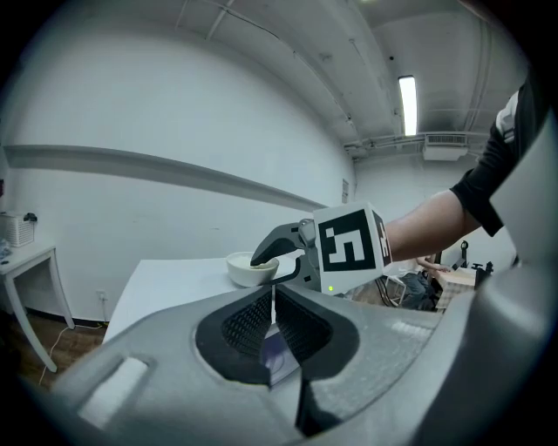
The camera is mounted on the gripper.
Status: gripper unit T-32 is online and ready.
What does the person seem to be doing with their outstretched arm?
Handling a bowl with a gripper device

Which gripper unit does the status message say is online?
T-32

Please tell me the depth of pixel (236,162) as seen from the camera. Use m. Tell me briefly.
Approximately 1.09 metres.

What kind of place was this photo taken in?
A plain indoor room with white walls

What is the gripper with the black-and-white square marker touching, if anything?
It appears to be touching a white bowl.

